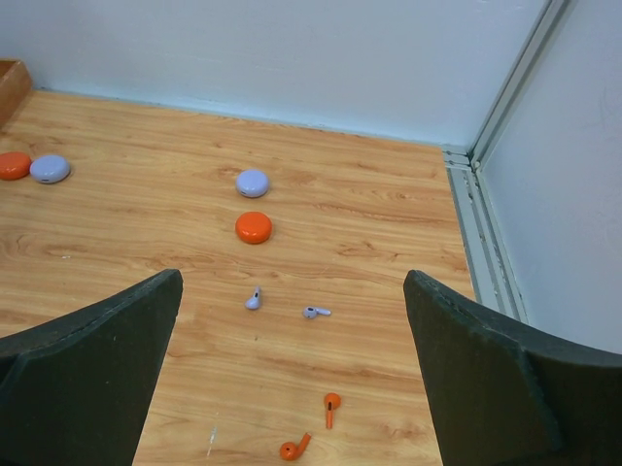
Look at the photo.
end effector approach offset of the orange disc at pixel <254, 225>: 251 mm
fingertips → the orange-red earbud at pixel <290, 450>: 269 mm
L/R of the orange disc at pixel <254, 225> w.r.t. gripper: left
